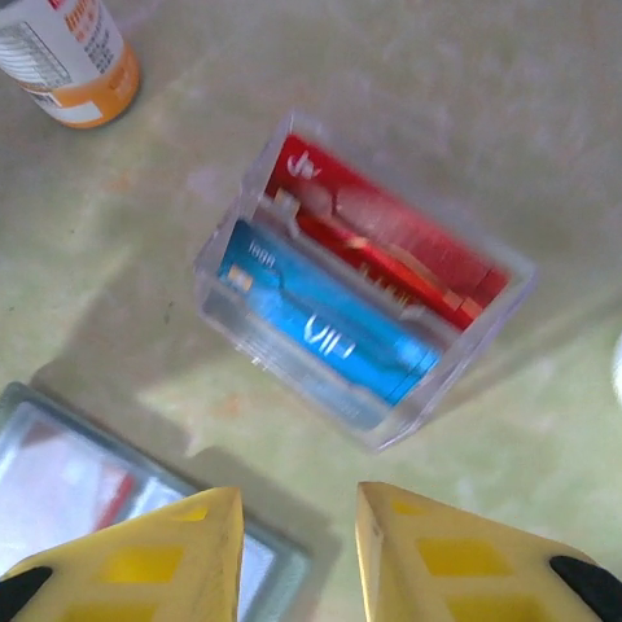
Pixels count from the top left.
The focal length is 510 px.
Which sits closer to the frame's left border: the red credit card at <403, 252> or the white logo at <302, 167>? the white logo
After a quarter turn counterclockwise, is the red credit card at <403, 252> above or below the white logo at <302, 167>? above
